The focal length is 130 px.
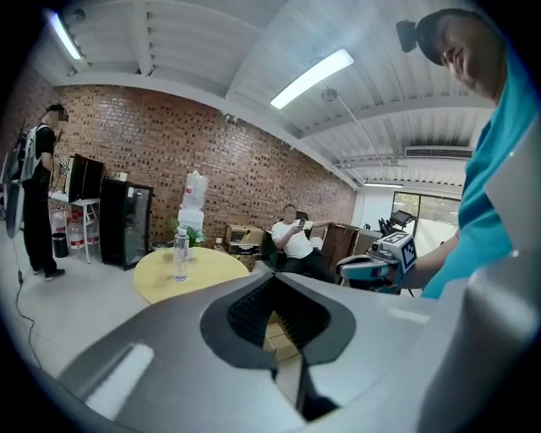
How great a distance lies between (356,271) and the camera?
0.690 ft

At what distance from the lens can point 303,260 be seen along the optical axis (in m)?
1.610

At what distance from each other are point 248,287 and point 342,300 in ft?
0.199

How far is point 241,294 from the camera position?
71 mm

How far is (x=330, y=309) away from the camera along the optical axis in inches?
2.19

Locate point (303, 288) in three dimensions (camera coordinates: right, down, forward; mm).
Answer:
(22, 53, 80)

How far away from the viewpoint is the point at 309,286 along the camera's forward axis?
8.2 cm

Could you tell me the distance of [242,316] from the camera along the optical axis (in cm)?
6.7

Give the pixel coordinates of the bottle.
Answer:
(181,253)

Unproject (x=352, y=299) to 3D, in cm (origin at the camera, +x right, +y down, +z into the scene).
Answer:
(4.5, 4.9, 5.7)

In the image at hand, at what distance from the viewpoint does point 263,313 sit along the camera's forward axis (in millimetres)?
88

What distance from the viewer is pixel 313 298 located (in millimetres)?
68

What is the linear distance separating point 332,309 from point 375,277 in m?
0.248
